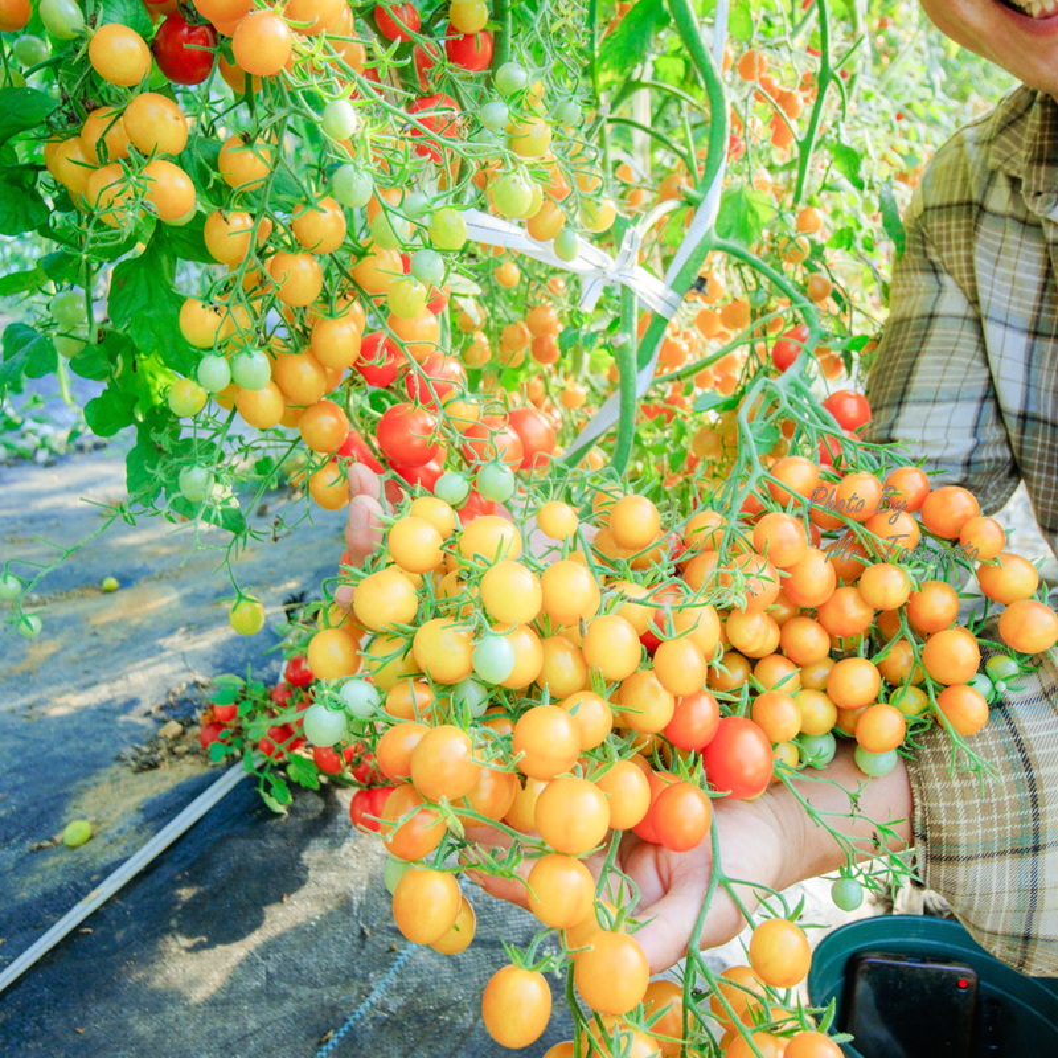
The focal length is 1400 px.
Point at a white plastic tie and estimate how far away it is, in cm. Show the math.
Pixel: (587, 259)
Edge pixels: (463, 217), (680, 299)
Apparent size = √((680 − 463)² + (299 − 217)²) = 232 px
Real size ≈ 10.5 cm
Depth = focal length × real size / apparent size = 1400 × 10.5 / 232 = 63.4 cm
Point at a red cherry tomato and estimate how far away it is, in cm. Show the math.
Pixel: (738, 758)
Edge pixels: (734, 717), (743, 799)
Apparent size = √((743 − 734)² + (799 − 717)²) = 82 px
Real size ≈ 3.1 cm
Depth = focal length × real size / apparent size = 1400 × 3.1 / 82 = 52.9 cm
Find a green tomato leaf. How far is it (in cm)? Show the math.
Pixel: (151, 307)
Edge pixels: (134, 257), (180, 373)
Apparent size = √((180 − 134)² + (373 − 257)²) = 125 px
Real size ≈ 4.9 cm
Depth = focal length × real size / apparent size = 1400 × 4.9 / 125 = 54.9 cm
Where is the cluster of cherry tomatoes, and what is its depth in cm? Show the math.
Pixel: (646, 704)
Edge pixels: (355, 820), (1021, 561)
Apparent size = √((1021 − 355)² + (820 − 561)²) = 715 px
Real size ≈ 25.6 cm
Depth = focal length × real size / apparent size = 1400 × 25.6 / 715 = 50.1 cm
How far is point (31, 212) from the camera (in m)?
0.526
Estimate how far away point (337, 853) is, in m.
0.868
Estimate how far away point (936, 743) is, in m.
0.613
